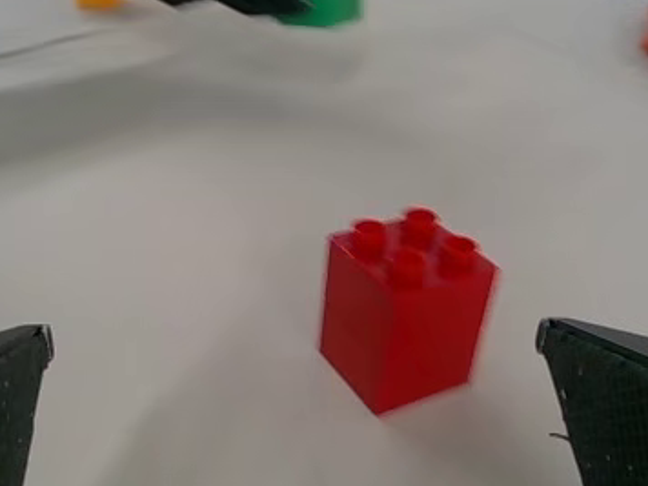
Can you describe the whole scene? A red toy block with four round studs on top sits on a pale surface, between two dark gripper fingers at the left and right edges. Near the top are blurry patches of orange, black and green, and a bit of red shows at the right edge.
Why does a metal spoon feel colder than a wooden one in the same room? Metal conducts heat away from your hand faster than wood does.
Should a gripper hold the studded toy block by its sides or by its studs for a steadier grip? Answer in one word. Sides
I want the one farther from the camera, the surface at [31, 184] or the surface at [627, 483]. the surface at [31, 184]
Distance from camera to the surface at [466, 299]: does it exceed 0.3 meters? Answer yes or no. no
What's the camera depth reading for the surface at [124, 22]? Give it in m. about 0.479 meters
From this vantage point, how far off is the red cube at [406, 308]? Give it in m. about 0.165 meters
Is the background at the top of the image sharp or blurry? Blurry
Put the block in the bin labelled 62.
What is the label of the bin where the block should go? Bin 62
